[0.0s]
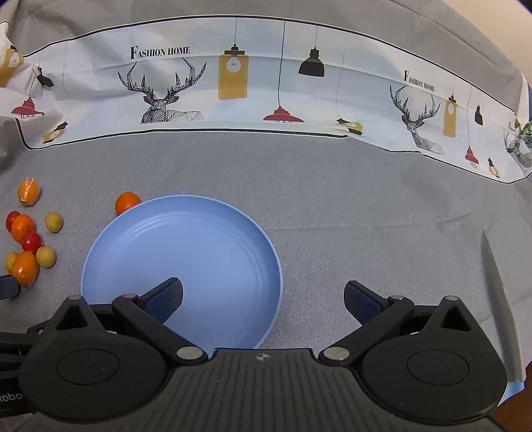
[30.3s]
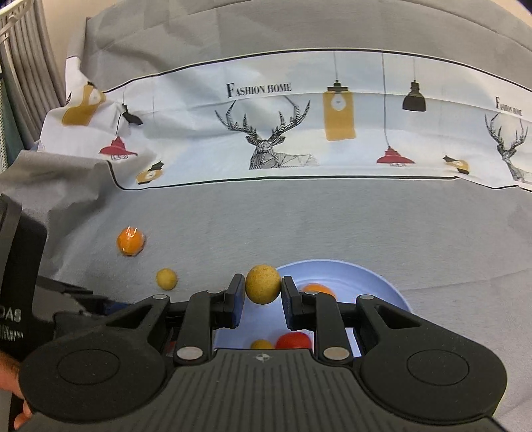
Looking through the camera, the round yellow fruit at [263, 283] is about 13.8 centimetres away.
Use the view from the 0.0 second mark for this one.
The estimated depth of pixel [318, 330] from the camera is 22.5 centimetres.
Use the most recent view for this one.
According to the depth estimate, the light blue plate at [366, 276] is 25.1 centimetres from the camera.
